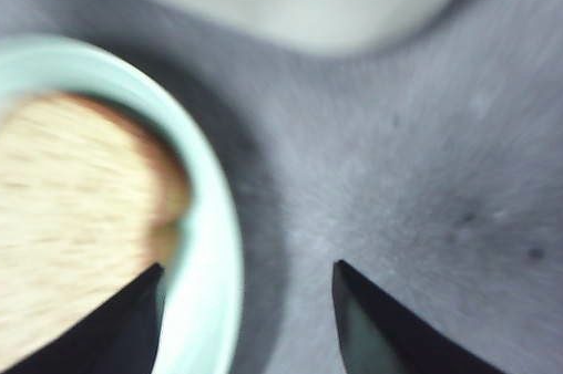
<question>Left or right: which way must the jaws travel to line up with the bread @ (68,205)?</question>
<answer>Left</answer>
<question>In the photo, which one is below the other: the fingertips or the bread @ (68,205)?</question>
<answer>The fingertips</answer>
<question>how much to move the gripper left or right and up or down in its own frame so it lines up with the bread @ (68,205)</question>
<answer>Left by 76 millimetres, down by 23 millimetres</answer>
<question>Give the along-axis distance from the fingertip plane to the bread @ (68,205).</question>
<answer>87 millimetres</answer>
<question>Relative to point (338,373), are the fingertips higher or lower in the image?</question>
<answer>Higher</answer>
